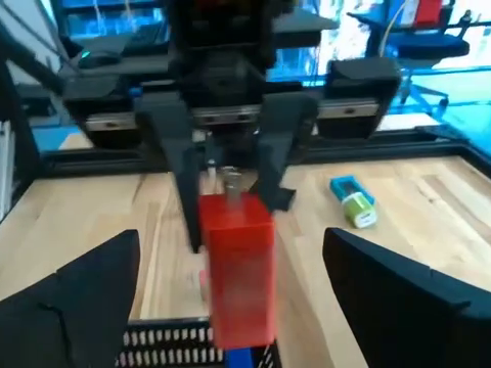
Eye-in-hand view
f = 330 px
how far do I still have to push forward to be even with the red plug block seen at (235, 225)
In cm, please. ~1.5 cm
